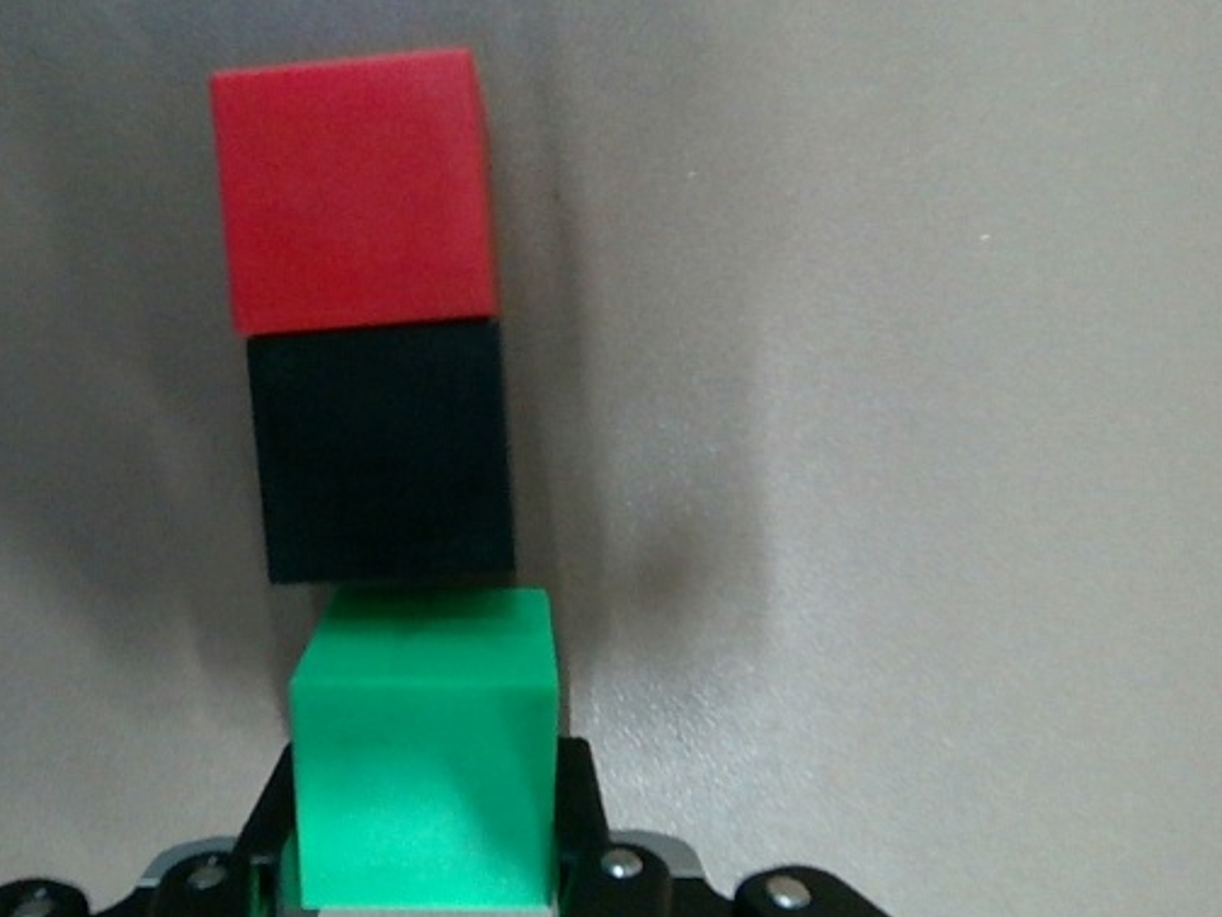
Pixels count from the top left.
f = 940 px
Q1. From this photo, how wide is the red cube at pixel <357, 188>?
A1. About 0.035 m, judging by the image.

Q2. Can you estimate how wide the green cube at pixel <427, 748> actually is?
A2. 0.035 m, roughly.

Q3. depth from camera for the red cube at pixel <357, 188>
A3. Estimated at 0.122 m.

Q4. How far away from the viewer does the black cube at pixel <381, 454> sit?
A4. Depth: 0.127 m.

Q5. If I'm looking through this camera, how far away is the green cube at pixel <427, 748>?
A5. Maybe 0.124 m.

